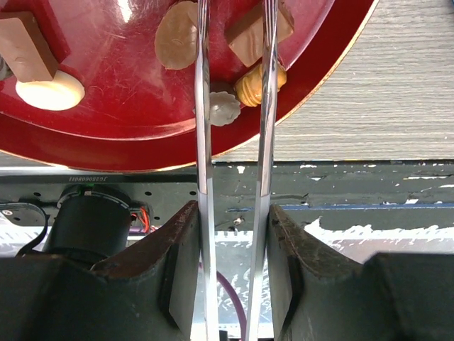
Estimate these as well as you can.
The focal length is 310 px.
Q: What's the distance to the tan bar at (20, 46) from the camera position? Round it. Answer in a sentence.
A: The scene depth at the tan bar at (20, 46) is 6 inches.
Q: Do you need to move left to be aligned with the tan bar at (20, 46)?
A: Yes
